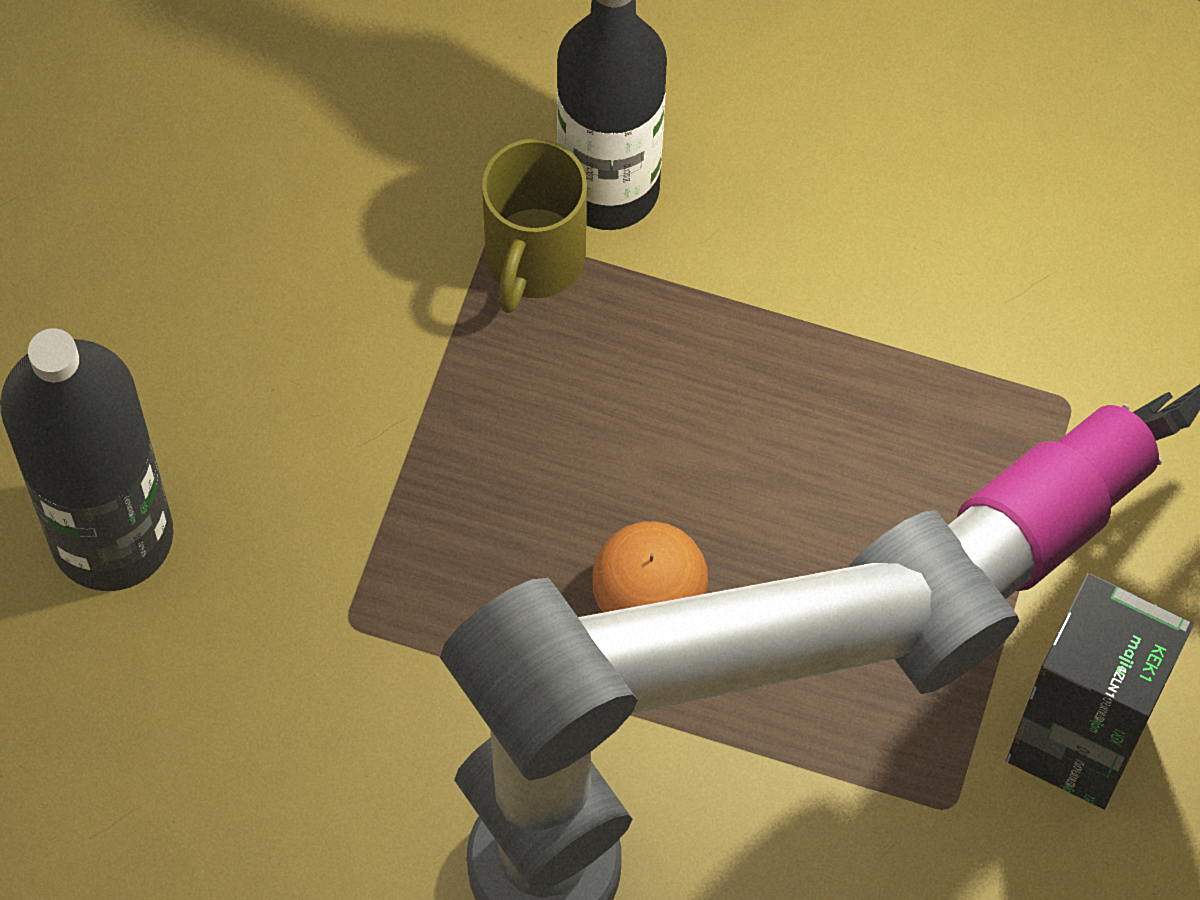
Operator: Checking: how far is the mug located at (534, 220) from my camera right now?
A. 2.57 metres B. 4.91 metres
Robot: A
Operator: Checking: how far is the bottle located at (87, 461) from my camera right now?
A. 1.59 metres B. 2.25 metres
Robot: B
Operator: Checking: how far is pixel (606, 133) from my camera right now?
A. 4.62 metres B. 2.43 metres
Robot: B
